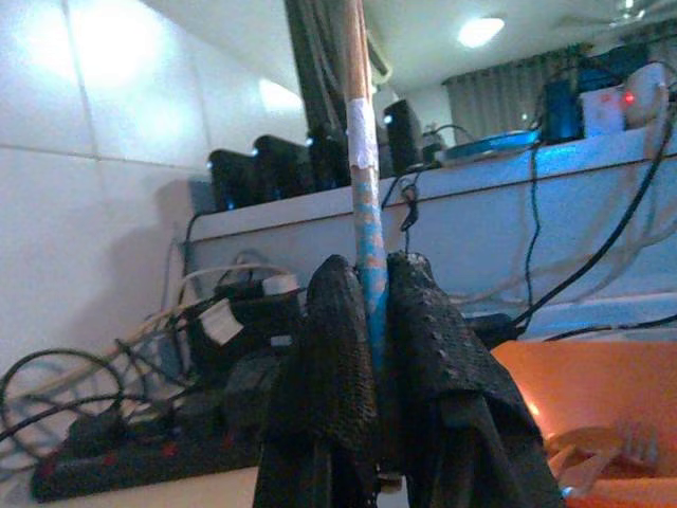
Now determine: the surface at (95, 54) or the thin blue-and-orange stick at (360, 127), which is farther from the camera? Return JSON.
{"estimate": "surface at (95, 54)"}
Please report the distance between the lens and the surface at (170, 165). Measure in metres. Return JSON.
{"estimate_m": 0.694}
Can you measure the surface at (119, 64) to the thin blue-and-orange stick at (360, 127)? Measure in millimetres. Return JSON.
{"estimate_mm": 662}
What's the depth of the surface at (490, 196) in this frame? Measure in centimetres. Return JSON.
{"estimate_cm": 53.8}
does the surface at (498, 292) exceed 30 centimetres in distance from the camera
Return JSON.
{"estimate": true}
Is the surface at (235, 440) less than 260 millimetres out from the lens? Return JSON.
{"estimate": false}
